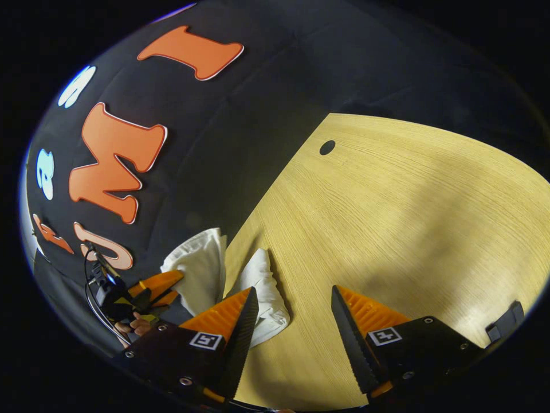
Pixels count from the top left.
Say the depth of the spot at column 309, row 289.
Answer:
Around 29.6 cm
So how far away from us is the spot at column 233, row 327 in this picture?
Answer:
Around 8.3 cm
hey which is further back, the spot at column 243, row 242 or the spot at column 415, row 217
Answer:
The spot at column 243, row 242
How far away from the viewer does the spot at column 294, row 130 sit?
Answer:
Around 50.9 cm
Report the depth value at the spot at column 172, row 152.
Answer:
Around 41.4 cm
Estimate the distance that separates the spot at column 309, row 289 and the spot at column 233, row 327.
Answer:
Around 24.7 cm
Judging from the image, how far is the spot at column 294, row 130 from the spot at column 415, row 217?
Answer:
Around 43.7 cm
